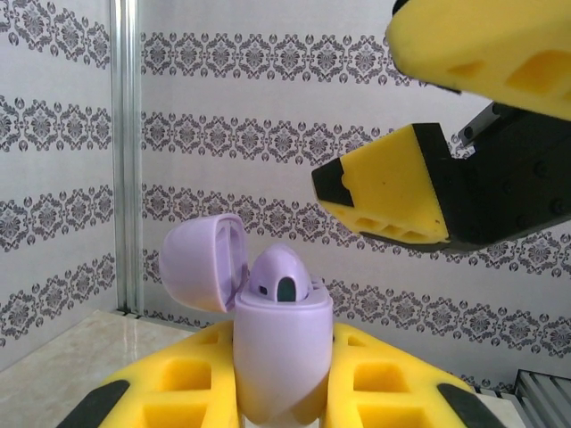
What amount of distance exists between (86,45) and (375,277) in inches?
23.90

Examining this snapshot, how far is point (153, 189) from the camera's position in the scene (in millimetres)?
674

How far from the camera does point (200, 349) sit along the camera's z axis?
0.078 meters

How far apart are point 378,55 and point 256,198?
30.3 centimetres

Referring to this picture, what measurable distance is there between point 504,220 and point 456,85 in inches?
3.70

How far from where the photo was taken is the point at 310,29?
54.9 cm

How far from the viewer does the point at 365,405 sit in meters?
0.062

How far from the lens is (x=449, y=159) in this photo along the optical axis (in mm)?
164

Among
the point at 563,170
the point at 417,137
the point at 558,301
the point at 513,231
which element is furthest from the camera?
the point at 558,301

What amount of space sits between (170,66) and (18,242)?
0.372 meters

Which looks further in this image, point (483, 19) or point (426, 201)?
point (426, 201)

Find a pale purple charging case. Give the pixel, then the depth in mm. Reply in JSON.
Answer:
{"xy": [282, 349], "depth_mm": 64}

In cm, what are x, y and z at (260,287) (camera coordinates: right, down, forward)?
(-0.4, 1.4, 7.1)

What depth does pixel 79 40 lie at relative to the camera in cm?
54.1

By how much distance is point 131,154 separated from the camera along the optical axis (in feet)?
2.134

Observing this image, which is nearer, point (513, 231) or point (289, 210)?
point (513, 231)

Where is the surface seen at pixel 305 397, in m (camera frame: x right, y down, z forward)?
(0.005, 0.035, 0.067)

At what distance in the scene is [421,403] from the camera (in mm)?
61
